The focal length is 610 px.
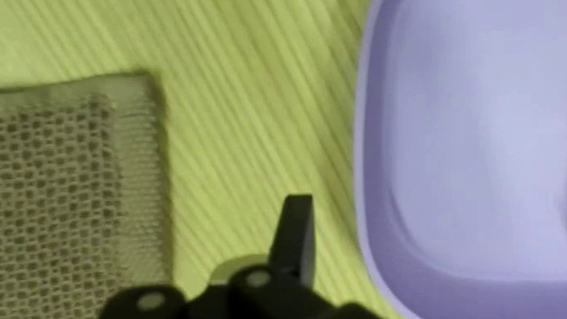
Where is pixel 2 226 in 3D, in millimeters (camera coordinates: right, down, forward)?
(-110, 26, 257)

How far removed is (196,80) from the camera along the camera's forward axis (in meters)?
0.242

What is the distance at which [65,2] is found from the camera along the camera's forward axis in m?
0.233

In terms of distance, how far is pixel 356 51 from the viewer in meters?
0.238

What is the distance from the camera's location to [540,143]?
0.248 metres

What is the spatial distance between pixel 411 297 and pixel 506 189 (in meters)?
0.063

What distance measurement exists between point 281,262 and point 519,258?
18.0 cm

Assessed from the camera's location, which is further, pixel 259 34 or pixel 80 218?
pixel 80 218

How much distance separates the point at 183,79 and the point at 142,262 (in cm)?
7.9

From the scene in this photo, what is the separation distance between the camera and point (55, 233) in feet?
0.848

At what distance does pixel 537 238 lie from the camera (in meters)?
0.262

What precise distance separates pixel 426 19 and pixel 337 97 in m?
0.047

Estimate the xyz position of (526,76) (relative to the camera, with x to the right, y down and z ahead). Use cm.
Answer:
(10.0, -3.4, 23.9)

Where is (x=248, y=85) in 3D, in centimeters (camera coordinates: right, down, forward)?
(-1.3, -2.9, 24.3)

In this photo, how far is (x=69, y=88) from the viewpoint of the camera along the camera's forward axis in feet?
0.789

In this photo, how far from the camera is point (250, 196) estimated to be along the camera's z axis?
0.258 meters

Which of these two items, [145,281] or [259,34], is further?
[145,281]

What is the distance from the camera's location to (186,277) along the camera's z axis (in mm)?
270

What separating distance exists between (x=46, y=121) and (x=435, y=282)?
6.73 inches

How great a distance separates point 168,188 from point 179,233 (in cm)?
2.1
